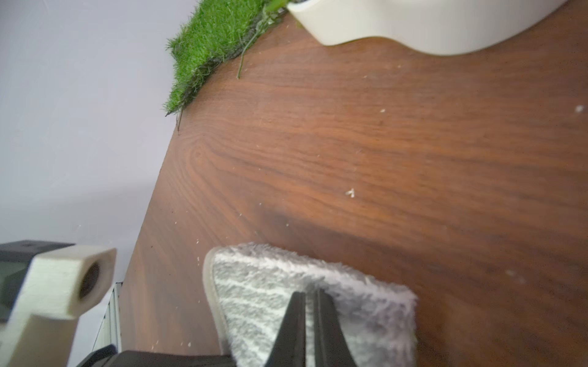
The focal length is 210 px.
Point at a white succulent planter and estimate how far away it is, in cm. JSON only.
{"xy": [439, 27], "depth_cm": 8.5}
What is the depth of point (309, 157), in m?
0.146
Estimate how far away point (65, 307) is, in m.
0.101
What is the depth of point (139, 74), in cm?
42.3
